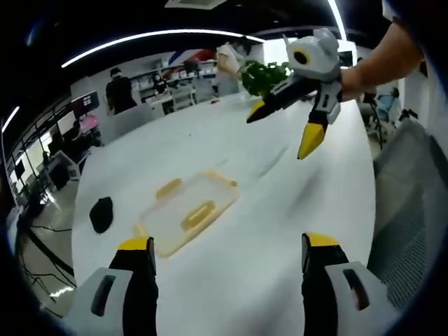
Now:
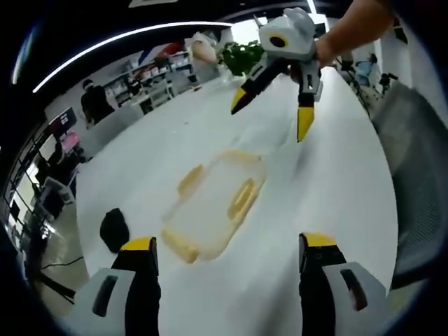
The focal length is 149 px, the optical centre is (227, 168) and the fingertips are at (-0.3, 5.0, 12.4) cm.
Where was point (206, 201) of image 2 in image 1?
[174, 212]
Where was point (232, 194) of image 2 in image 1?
[189, 211]
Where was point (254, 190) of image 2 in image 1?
[213, 212]
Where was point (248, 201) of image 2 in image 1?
[206, 220]
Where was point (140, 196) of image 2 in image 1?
[130, 192]
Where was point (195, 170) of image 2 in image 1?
[173, 183]
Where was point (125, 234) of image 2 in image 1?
[110, 220]
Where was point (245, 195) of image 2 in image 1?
[201, 214]
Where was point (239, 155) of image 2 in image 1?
[217, 177]
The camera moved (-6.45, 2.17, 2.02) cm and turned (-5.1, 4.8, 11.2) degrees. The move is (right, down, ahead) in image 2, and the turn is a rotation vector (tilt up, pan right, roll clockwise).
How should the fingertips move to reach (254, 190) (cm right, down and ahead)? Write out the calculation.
Same point in image 1: (213, 212)
Lens distortion: small
Without the rotation = (213, 212) rotated by (5.1, -4.8, -11.2) degrees = (208, 201)
Disparity in x = 208 - 254 = -46 px
Pixels from centre = 208 - 227 = -19 px
Depth = (focal length * move right - pixels from centre * move ahead) / disparity = (149 * (-6.45) - (-19) * 2.02) / (-46) = (-961.05 - (-38.38)) / (-46) = -922.67 / (-46) = 20.1 cm
Right of the camera = (x - centre x) * depth / focal length = (254 - 227) * 20.1 / 149 = 3.6 cm
Down from the camera = (y - centre y) * depth / focal length = (190 - 168) * 20.1 / 149 = 3.0 cm
Offset = (right, down, depth) - fingertips = (3.6, 3.0, 20.1) - (-0.3, 5.0, 12.4) = (3.9, -2.0, 7.7) cm
Would the fingertips close on that exact spot? no
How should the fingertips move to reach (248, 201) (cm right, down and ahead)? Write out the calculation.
Same point in image 1: (206, 220)
Lens distortion: small
Without the rotation = (206, 220) rotated by (5.1, -4.8, -11.2) degrees = (203, 210)
Disparity in x = 203 - 248 = -45 px
Pixels from centre = 203 - 227 = -24 px
Depth = (focal length * move right - pixels from centre * move ahead) / disparity = (149 * (-6.45) - (-24) * 2.02) / (-45) = (-961.05 - (-48.48)) / (-45) = -912.57 / (-45) = 20.3 cm
Right of the camera = (x - centre x) * depth / focal length = (248 - 227) * 20.3 / 149 = 2.9 cm
Down from the camera = (y - centre y) * depth / focal length = (201 - 168) * 20.3 / 149 = 4.5 cm
Offset = (right, down, depth) - fingertips = (2.9, 4.5, 20.3) - (-0.3, 5.0, 12.4) = (3.2, -0.5, 7.9) cm
Would the fingertips close on that exact spot? no
